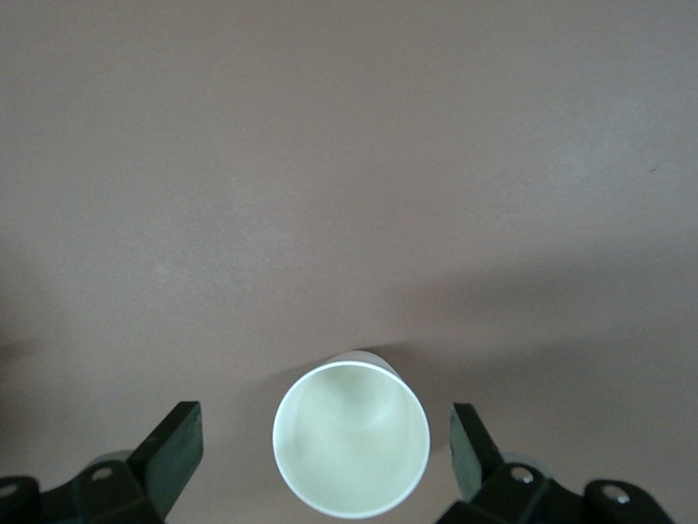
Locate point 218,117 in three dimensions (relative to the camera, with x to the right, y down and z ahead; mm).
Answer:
(-93, -104, 294)

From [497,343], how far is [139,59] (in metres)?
0.319

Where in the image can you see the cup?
[351, 448]

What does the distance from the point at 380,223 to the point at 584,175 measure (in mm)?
141

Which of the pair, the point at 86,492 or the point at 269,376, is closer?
the point at 86,492

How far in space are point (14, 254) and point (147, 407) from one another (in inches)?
5.72

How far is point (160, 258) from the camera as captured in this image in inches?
11.59

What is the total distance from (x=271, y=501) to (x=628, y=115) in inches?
14.08

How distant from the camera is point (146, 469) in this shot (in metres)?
0.115

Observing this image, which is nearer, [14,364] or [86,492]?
[86,492]

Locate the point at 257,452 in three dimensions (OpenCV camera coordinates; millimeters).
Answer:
(-65, 128, 289)

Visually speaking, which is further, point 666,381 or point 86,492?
point 666,381

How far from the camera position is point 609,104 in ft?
0.927

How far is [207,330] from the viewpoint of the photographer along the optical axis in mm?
292

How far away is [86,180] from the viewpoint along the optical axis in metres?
0.298

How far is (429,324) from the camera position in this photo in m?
0.285

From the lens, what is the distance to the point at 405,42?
0.949ft

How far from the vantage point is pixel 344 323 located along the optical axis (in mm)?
288
